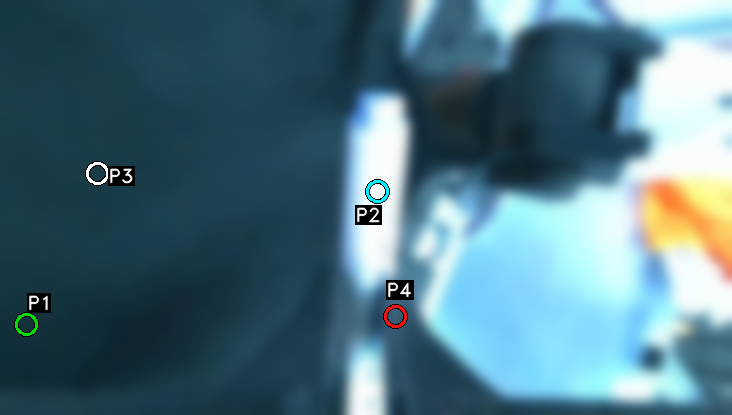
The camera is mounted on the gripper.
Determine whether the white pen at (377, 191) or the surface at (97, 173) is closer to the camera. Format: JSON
{"answer": "white pen at (377, 191)"}
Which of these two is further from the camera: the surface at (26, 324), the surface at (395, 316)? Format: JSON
{"answer": "surface at (26, 324)"}
